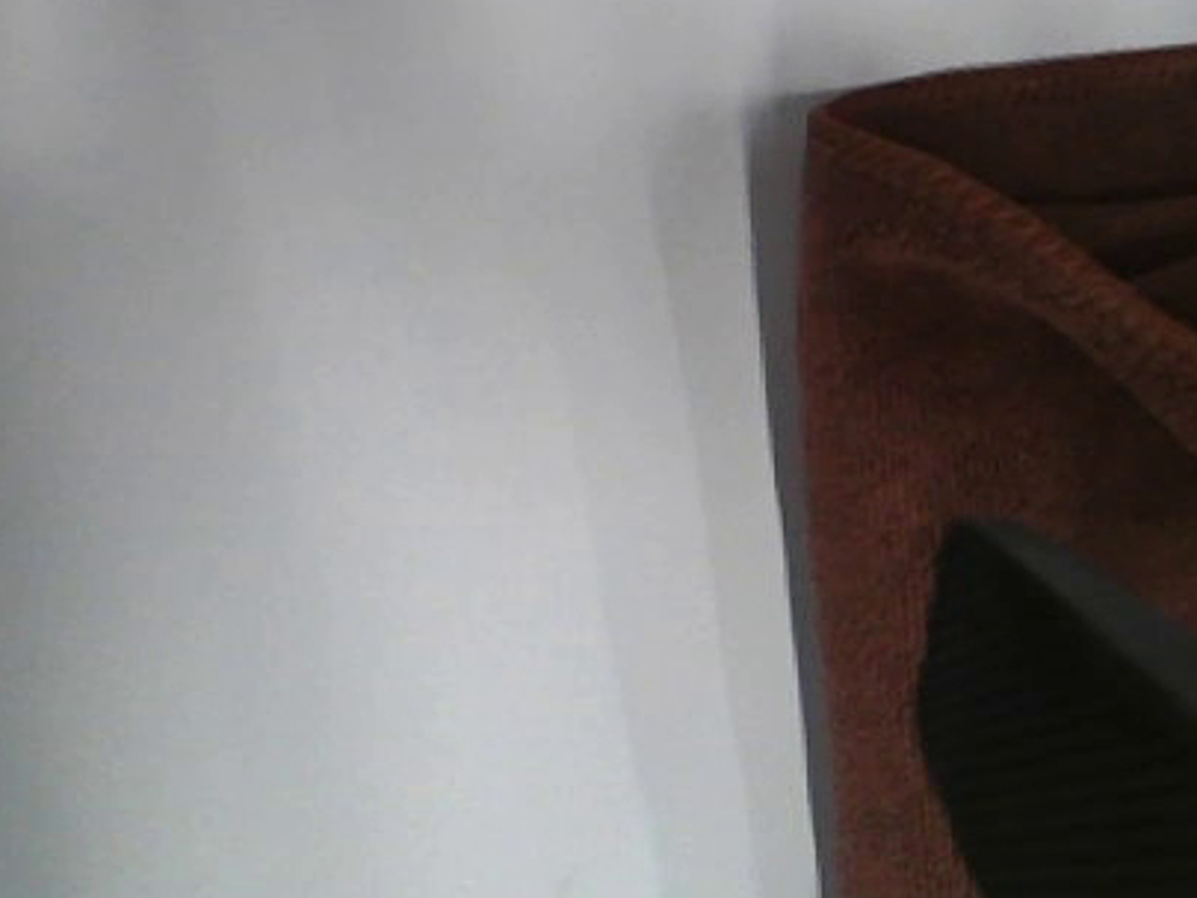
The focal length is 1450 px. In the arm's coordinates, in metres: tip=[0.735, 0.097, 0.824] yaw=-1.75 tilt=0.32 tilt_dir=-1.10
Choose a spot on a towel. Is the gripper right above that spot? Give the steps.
Towel: pixel (1100, 290)
Where the gripper would land: (267, 357)
Error right in the picture ≈ 0.122 m
Error up in the picture ≈ 0.010 m
Picture right, in the arm's axes = (cos(yaw), sin(yaw)) = (cos(-1.75), sin(-1.75)) = (-0.178, -0.984)
Picture up, in the arm's axes = (-sin(yaw), cos(yaw)) = (0.984, -0.178)
Move = error right × picture right + error up × picture up = 0.122 × (-0.178, -0.984) + 0.010 × (0.984, -0.178) = (-0.012, -0.122) m
Goal = tip + move = (0.735, 0.097) + (-0.012, -0.122) = (0.723, -0.025) m
Distance to move = √((-0.012)² + (-0.122)²) = 0.123 m
Lined up (within 0.02 m)? 0.123 ≥ 0.02, so no
